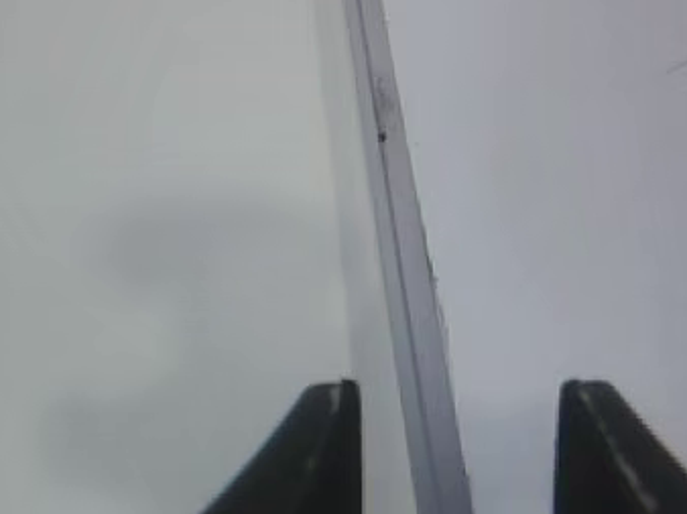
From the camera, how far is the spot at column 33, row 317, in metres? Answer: Maybe 0.427 m.
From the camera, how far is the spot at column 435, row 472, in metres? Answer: Maybe 0.357 m.
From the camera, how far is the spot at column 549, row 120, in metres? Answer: Maybe 0.442 m.
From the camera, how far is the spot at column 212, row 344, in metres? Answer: Maybe 0.405 m.
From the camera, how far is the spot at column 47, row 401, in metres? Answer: Maybe 0.403 m.
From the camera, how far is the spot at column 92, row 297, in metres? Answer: Maybe 0.428 m.
